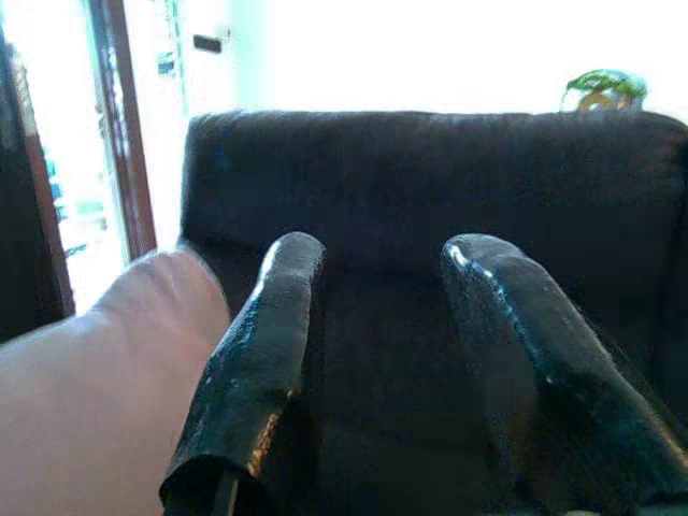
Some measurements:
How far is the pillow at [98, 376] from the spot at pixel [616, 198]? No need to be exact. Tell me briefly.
~496 millimetres

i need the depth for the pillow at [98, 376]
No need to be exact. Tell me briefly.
Depth: 330 millimetres.

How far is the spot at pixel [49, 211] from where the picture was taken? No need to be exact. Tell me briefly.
Its depth is about 1161 millimetres.

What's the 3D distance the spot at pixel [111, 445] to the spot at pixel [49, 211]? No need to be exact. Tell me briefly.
1074 millimetres or so.

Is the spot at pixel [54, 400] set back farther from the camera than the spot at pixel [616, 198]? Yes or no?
no

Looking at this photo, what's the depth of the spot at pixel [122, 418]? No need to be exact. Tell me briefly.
324 millimetres or so.

